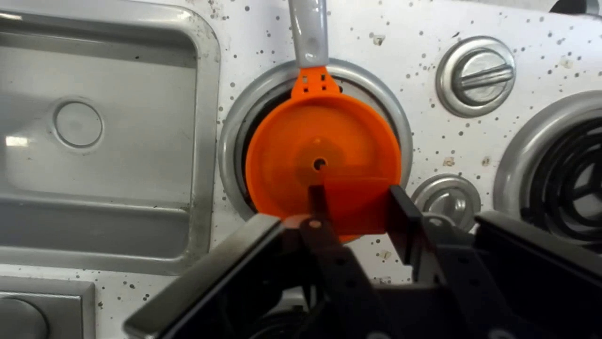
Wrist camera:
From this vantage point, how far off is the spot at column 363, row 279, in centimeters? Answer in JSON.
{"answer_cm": 9.1}

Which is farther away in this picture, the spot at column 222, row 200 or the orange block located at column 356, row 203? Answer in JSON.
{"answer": "spot at column 222, row 200"}

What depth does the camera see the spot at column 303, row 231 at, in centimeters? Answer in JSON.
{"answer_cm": 12.2}

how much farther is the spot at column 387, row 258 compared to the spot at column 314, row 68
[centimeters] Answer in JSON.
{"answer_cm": 8.6}

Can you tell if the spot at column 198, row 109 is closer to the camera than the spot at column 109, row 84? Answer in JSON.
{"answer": true}

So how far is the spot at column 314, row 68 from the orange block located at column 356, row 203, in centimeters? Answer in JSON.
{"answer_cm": 7.6}

